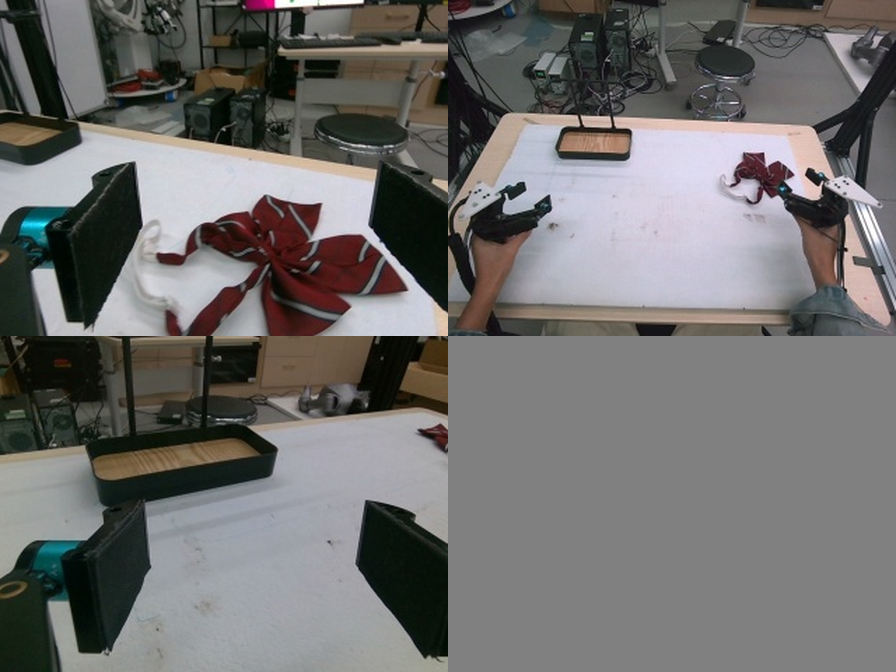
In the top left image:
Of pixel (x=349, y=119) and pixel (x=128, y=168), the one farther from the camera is pixel (x=349, y=119).
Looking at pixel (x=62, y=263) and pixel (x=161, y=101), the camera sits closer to pixel (x=62, y=263).
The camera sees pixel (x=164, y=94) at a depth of 3121 mm.
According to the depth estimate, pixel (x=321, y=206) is 295 mm from the camera.
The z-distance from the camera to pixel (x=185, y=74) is 3452 mm.
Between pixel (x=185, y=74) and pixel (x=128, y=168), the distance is 3548 mm.
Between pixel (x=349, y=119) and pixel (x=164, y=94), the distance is 2310 mm.
